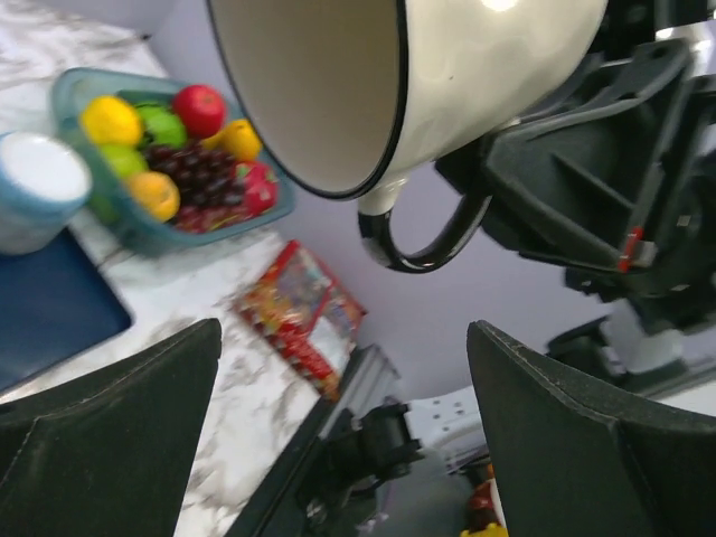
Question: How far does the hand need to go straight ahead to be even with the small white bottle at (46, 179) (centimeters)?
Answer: 23.2cm.

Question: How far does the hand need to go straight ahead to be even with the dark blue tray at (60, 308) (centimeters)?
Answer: 17.0cm.

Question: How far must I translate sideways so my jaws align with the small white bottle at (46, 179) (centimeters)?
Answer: Left 27.5cm.

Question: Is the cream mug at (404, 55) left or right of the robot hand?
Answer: Right.

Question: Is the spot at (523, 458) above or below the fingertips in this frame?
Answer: Below.

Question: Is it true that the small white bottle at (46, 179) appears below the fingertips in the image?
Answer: No.

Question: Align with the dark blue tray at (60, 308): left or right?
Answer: Left.

